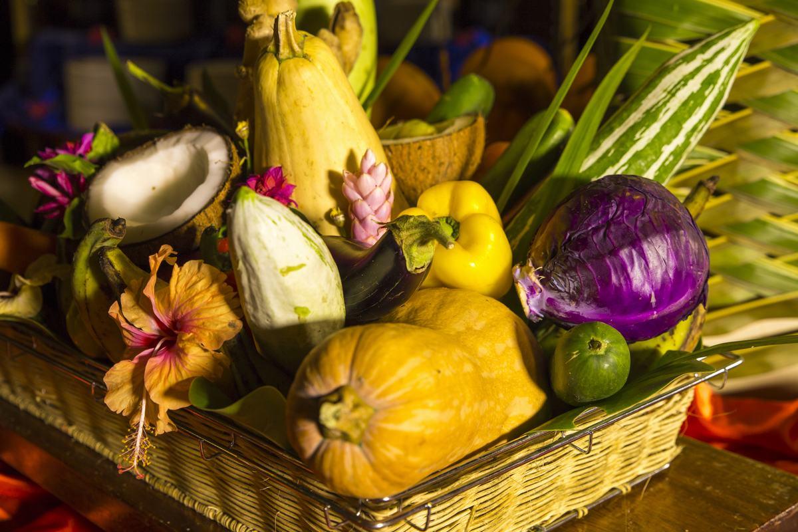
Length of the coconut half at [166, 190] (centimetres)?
14.8 centimetres

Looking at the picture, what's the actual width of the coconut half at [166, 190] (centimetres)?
10.5 centimetres

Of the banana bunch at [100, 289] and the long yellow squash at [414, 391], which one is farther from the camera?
The banana bunch

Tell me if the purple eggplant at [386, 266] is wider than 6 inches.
Nope

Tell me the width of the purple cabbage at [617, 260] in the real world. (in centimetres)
13.4 centimetres

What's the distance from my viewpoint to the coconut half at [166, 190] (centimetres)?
110.1 centimetres

